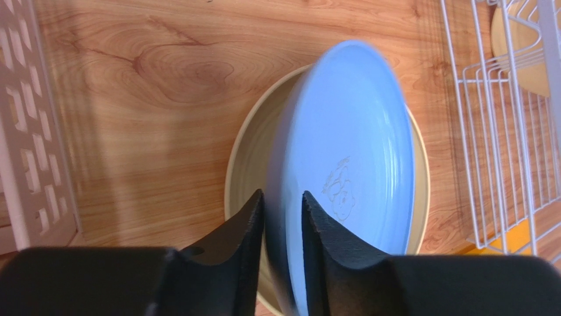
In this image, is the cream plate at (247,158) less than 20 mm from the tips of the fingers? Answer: no
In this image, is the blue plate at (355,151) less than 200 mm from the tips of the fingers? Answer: yes
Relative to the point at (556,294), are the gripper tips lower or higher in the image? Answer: higher
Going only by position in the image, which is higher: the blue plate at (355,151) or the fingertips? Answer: the blue plate at (355,151)
